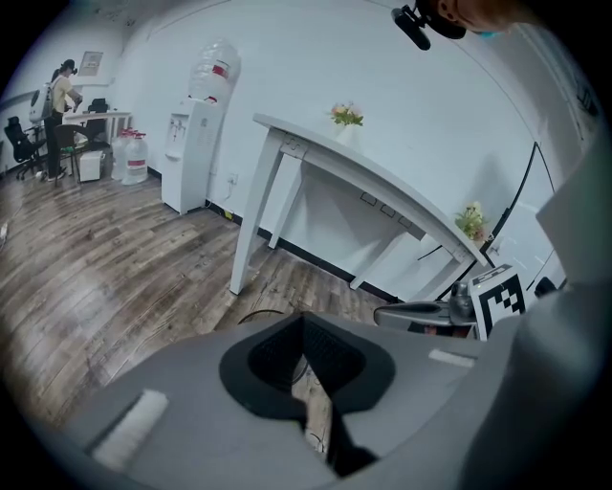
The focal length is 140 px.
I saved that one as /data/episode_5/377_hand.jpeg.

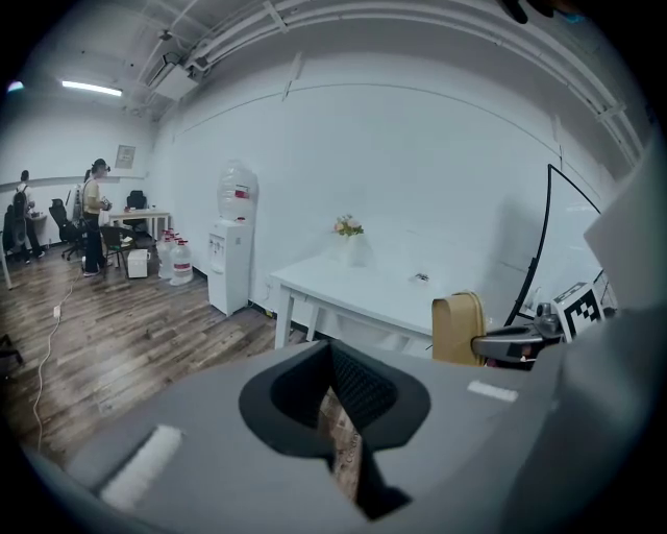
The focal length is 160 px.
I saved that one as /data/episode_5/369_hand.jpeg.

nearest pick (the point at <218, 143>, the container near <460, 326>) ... container near <460, 326>
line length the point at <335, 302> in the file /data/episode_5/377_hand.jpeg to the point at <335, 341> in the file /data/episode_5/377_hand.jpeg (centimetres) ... 95.9
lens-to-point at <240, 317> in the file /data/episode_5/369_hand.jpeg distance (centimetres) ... 132.8
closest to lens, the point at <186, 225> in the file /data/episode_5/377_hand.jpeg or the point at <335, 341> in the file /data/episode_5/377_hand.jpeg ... point at <335, 341> in the file /data/episode_5/377_hand.jpeg
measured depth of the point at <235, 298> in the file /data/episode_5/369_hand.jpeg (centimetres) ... 132.6
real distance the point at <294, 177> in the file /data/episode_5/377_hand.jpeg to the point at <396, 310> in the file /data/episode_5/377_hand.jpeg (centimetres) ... 94.8
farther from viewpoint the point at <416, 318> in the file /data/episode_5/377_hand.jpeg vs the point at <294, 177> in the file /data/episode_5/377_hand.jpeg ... point at <294, 177> in the file /data/episode_5/377_hand.jpeg
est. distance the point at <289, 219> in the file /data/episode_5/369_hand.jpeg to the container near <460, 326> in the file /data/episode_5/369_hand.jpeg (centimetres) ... 122.5
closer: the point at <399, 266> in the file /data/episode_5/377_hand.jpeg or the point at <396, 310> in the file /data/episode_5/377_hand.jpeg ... point at <396, 310> in the file /data/episode_5/377_hand.jpeg
